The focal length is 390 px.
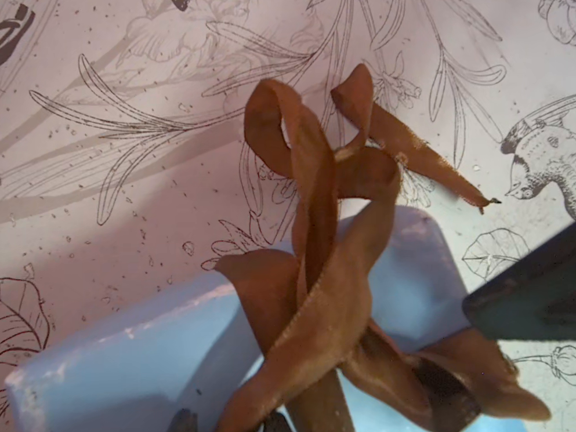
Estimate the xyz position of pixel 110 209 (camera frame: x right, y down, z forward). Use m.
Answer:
(-0.086, -0.003, 0.177)

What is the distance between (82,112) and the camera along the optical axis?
18.3cm

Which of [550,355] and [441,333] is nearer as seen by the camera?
[441,333]

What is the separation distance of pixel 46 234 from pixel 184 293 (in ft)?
0.334

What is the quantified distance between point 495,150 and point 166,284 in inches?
8.18

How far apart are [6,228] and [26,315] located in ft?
0.126

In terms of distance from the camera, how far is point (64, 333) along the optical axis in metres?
0.159

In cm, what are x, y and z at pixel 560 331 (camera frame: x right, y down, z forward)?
(6.6, 2.7, 10.7)

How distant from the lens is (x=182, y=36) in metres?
0.210

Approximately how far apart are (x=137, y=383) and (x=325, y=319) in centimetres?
4.9

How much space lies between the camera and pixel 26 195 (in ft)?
0.546

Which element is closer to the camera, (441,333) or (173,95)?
(441,333)

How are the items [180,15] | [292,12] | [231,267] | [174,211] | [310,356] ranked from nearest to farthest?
[310,356]
[231,267]
[174,211]
[180,15]
[292,12]

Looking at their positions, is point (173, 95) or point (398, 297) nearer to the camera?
point (398, 297)

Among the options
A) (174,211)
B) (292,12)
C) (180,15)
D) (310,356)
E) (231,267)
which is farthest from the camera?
(292,12)

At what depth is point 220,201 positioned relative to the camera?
0.638 ft

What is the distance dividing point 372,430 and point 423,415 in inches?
0.57

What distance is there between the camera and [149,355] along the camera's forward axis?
0.097m

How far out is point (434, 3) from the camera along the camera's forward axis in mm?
271

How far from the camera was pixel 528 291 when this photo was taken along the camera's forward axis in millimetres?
98

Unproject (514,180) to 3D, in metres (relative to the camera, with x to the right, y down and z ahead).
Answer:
(0.133, -0.020, 0.254)

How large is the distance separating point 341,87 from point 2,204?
0.605ft

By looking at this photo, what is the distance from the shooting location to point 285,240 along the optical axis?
199mm
